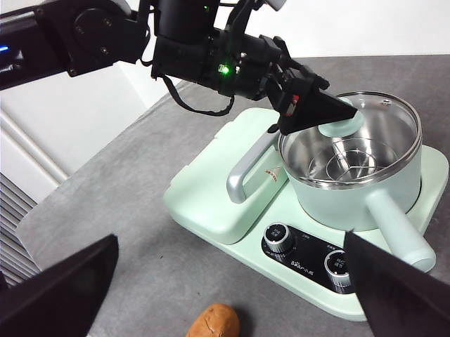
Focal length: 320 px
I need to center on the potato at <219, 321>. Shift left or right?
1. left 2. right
1
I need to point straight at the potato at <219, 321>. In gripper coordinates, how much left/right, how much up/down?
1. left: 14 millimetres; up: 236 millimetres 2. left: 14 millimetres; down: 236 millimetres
2
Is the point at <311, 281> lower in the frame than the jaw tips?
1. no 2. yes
2
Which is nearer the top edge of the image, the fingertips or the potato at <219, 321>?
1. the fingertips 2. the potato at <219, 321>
1
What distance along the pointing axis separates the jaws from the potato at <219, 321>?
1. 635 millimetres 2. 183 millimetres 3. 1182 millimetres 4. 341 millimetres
2
